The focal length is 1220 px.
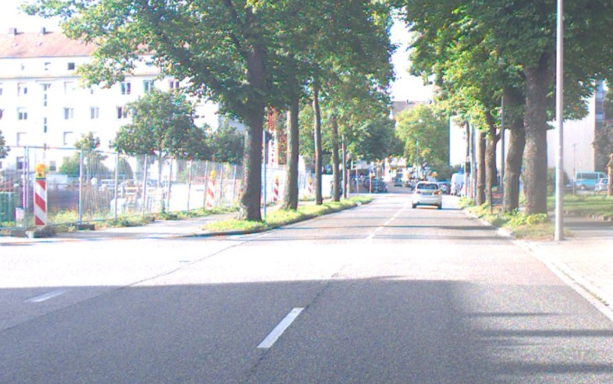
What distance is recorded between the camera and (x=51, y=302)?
1501 centimetres

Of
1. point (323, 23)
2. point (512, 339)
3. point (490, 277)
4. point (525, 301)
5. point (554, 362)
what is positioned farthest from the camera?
point (323, 23)

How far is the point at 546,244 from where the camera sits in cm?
2400

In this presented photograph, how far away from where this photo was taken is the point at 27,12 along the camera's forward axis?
38460 mm

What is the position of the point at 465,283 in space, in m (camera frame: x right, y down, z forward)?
(2.07, 1.14, 15.83)

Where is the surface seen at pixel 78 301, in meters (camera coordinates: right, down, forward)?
(-2.70, 1.24, 14.95)

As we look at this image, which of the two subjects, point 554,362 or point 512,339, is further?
point 512,339

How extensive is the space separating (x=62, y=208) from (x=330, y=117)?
4339 centimetres

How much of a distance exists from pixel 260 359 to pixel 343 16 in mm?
36189

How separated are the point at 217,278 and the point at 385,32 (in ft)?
152

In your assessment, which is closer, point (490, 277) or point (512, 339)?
point (512, 339)

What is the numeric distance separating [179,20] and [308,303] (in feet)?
79.3

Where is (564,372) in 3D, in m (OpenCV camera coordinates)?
(1.92, 1.28, 8.95)

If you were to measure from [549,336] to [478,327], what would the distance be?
85cm

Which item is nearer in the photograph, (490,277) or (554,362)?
(554,362)

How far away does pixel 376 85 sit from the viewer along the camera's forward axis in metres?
75.1

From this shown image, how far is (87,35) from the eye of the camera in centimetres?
3667

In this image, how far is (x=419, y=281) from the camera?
16.1m

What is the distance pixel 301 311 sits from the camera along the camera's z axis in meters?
12.8

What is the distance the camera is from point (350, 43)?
5084 cm

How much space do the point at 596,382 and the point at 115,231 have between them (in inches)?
917

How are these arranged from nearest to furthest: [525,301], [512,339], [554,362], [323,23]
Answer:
1. [554,362]
2. [512,339]
3. [525,301]
4. [323,23]

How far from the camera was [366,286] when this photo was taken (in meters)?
15.4
